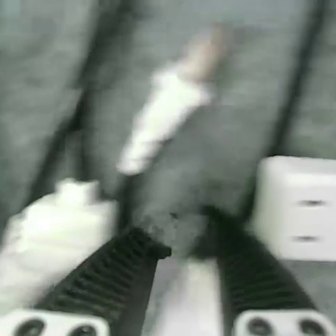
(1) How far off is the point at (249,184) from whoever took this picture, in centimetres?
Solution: 10.9 cm
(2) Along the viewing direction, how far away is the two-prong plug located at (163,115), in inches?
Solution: 4.1 in
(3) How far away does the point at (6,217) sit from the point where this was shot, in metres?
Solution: 0.122 m
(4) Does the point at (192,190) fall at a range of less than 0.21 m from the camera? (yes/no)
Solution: Yes
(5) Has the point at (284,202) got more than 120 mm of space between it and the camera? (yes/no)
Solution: No
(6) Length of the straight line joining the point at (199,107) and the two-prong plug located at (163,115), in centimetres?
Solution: 1.2 cm
